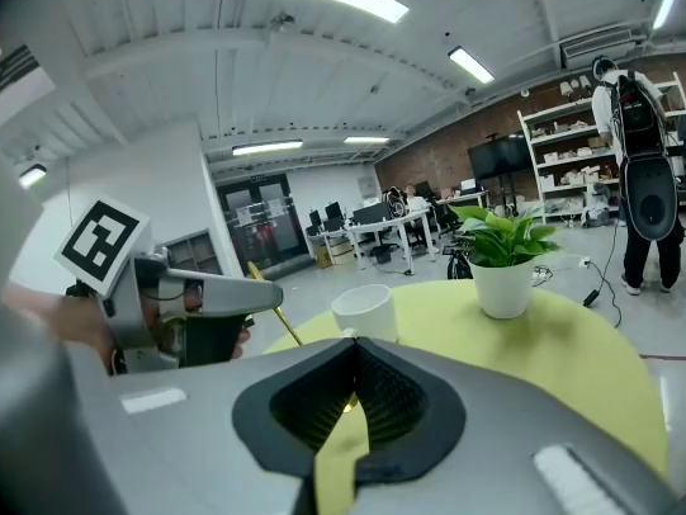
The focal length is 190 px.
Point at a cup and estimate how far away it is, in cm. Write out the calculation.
Pixel: (374, 320)
Edges: (336, 319), (393, 311)
Span in the image = sqrt((393 - 336)**2 + (319 - 311)**2) = 58 px
Actual span ~ 8.6 cm
Distance = focal length * actual span / span in the image = 190 * 8.6 / 58 = 28.2 cm
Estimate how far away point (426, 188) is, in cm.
438.6
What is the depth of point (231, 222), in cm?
398.3
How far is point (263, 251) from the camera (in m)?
4.278
